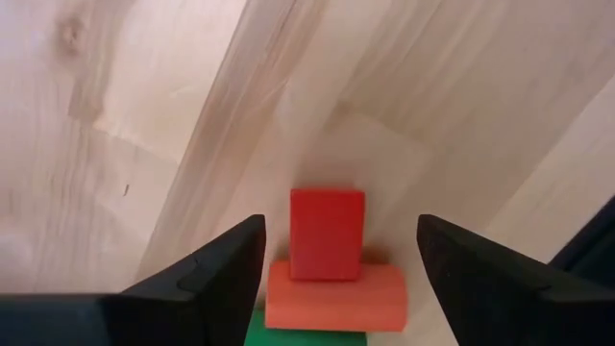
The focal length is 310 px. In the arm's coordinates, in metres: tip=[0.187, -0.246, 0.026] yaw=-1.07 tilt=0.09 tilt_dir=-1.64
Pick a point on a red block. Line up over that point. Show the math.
Red block: pixel (327, 234)
Where the gripper would land: (334, 216)
Offset right in the picture ≈ -0.003 m
Offset up in the picture ≈ -0.007 m
Picture right, in the arm's axes = (cos(yaw), sin(yaw)) = (cos(-1.07), sin(-1.07)) = (0.480, -0.877)
Picture up, in the arm's axes = (-sin(yaw), cos(yaw)) = (0.877, 0.480)
Move = offset right · picture right + offset up · picture up = -0.003 · (0.480, -0.877) + (-0.007) · (0.877, 0.480) = (-0.008, -0.001) m
Target = tip + move = (0.187, -0.246) + (-0.008, -0.001) = (0.179, -0.247) m
Length of the move = √((-0.008)² + (-0.001)²) = 0.008 m
Lined up before the move (within 0.02 m)? 0.008 < 0.02, so yes
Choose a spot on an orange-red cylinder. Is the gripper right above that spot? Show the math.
Orange-red cylinder: pixel (336, 297)
Where the gripper would land: (334, 216)
Offset right in the picture ≈ 0.001 m
Offset up in the picture ≈ -0.034 m
Picture right, in the arm's axes = (cos(yaw), sin(yaw)) = (cos(-1.07), sin(-1.07)) = (0.480, -0.877)
Picture up, in the arm's axes = (-sin(yaw), cos(yaw)) = (0.877, 0.480)
Move = offset right · picture right + offset up · picture up = 0.001 · (0.480, -0.877) + (-0.034) · (0.877, 0.480) = (-0.029, -0.017) m
Target = tip + move = (0.187, -0.246) + (-0.029, -0.017) = (0.158, -0.263) m
Length of the move = √((-0.029)² + (-0.017)²) = 0.034 m
Lined up (within 0.02 m)? 0.034 ≥ 0.02, so no
